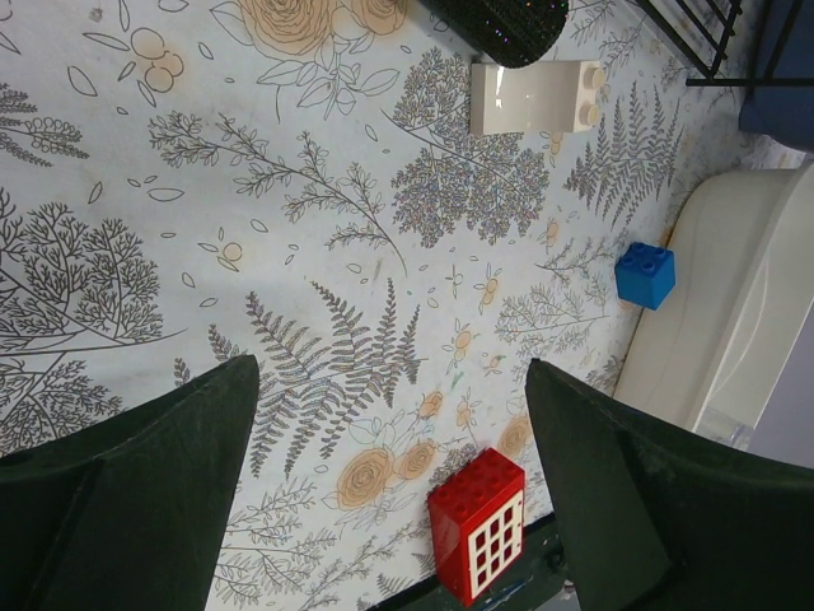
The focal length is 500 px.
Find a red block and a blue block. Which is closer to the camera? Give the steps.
Red block: at (476, 509), depth ≈ 32.2 cm
Blue block: at (645, 270), depth ≈ 37.6 cm
Comparison: 32.2 < 37.6
Closer: red block
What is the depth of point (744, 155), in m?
0.493
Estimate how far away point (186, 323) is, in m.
0.187
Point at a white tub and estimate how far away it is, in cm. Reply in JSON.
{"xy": [707, 355], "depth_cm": 39.6}
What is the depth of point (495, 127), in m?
0.241
